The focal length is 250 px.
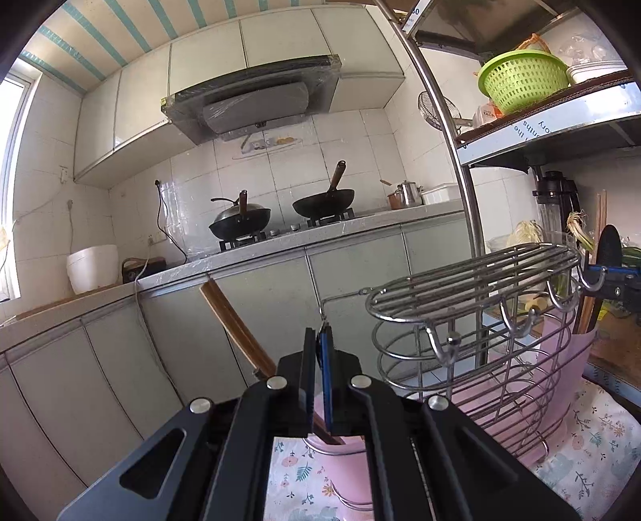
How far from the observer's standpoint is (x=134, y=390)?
0.658 meters

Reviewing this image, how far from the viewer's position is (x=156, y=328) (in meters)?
0.885

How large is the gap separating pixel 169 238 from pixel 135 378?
3.129 ft

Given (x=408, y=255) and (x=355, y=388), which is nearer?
(x=355, y=388)

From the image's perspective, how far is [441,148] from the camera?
1003 mm

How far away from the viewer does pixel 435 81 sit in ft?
1.380

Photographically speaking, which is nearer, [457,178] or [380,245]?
[457,178]

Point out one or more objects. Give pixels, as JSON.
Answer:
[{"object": "pink bin", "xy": [569, 360]}, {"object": "wire utensil rack", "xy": [472, 276]}]

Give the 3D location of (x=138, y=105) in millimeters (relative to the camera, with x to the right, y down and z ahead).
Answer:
(-1015, -943, 856)

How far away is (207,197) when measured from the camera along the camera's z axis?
1.362 meters

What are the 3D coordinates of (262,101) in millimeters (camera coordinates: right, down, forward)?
(-299, -919, 1066)

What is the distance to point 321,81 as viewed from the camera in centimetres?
101.4

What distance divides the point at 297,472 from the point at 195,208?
4.905ft

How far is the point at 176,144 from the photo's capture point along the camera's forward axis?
1168 millimetres

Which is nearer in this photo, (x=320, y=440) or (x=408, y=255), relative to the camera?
(x=320, y=440)

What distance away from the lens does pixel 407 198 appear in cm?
116.6

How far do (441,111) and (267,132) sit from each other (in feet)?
3.936

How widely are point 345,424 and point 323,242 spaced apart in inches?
33.90
